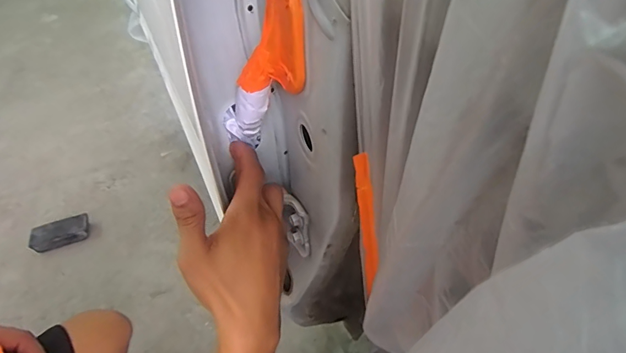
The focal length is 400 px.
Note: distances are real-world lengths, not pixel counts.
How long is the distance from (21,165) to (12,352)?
4.321 ft

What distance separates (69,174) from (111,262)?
0.470 m

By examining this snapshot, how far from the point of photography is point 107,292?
0.972 meters

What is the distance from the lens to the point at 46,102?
5.609 feet

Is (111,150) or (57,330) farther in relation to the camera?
(111,150)

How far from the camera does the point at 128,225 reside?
113.6 centimetres

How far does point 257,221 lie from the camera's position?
0.332 metres

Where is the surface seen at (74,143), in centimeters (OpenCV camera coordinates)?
(-88.6, -12.4, 148.4)

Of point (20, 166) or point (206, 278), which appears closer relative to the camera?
point (206, 278)

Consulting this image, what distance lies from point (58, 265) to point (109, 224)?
0.162 m

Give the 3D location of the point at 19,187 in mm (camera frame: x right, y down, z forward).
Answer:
(-977, 36, 1329)

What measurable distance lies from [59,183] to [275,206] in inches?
48.03

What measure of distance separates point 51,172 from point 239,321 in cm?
135.0

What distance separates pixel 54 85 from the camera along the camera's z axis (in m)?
1.820

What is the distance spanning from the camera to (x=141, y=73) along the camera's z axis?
1829 millimetres

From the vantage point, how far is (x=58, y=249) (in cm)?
109.1

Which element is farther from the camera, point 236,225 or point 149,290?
point 149,290

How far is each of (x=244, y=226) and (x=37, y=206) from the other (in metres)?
1.198

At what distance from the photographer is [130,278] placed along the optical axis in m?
0.995

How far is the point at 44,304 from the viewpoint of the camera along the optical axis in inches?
37.75

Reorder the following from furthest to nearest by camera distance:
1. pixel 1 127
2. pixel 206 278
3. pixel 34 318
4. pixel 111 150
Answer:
pixel 1 127 > pixel 111 150 > pixel 34 318 > pixel 206 278

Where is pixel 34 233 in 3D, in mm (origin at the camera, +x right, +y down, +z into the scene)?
(-753, 154, 1084)

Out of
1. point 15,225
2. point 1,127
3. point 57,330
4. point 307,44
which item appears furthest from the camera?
point 1,127
